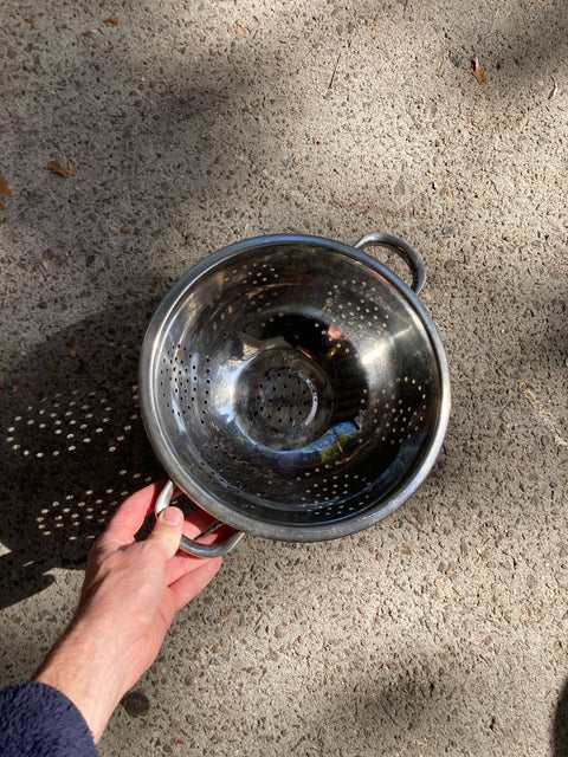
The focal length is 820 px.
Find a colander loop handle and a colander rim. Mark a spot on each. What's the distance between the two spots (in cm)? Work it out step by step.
Colander loop handle: at (193, 543), depth ≈ 63.5 cm
Colander rim: at (224, 508), depth ≈ 60.8 cm
Difference across the image ≈ 4.1 cm
Depth difference = 63.5 − 60.8 = 2.7 cm
Total distance = √(difference across the image² + depth difference²) = √(4.1² + 2.7²) = 4.9 cm
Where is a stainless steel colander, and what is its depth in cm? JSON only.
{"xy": [294, 388], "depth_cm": 74.0}
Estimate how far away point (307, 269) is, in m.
0.699
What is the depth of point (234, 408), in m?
0.730
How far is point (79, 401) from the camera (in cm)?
73.5
